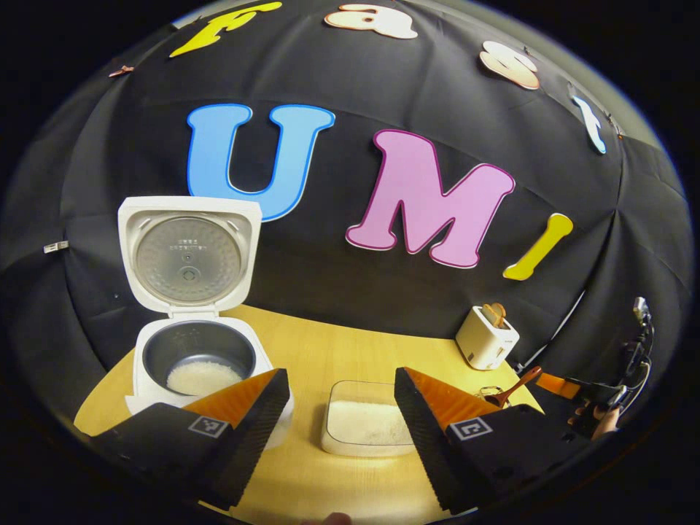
point-to-point distance point column 338, row 197–point column 331, row 265 (centimeters) = 18.7
less depth (point column 338, row 197 vs point column 331, row 265) = point column 338, row 197
lens-to-point column 508, row 136 distance (centimeters) = 36.7
lens-to-point column 203, row 189 distance (centimeters) = 43.3
point column 450, row 188 camera range (centimeters) = 44.6
